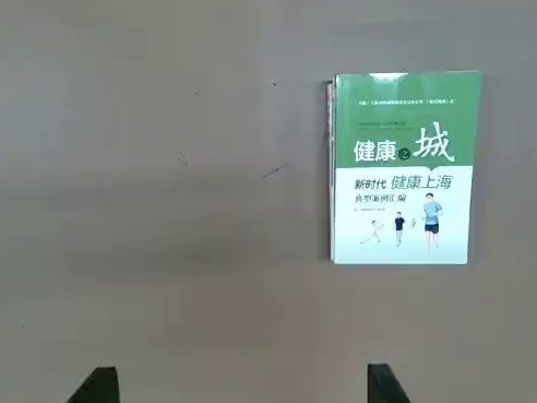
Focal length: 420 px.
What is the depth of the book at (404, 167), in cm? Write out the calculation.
Actual size: about 23.8 cm
Edges: (404, 73), (404, 263)
Size in the image = 263 - 73 = 190 px
Depth = focal length * actual size / size in the image = 420 * 23.8 / 190 = 52.6 cm
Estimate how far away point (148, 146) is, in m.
0.575
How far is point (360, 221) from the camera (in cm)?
54.4
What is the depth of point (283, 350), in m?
0.629
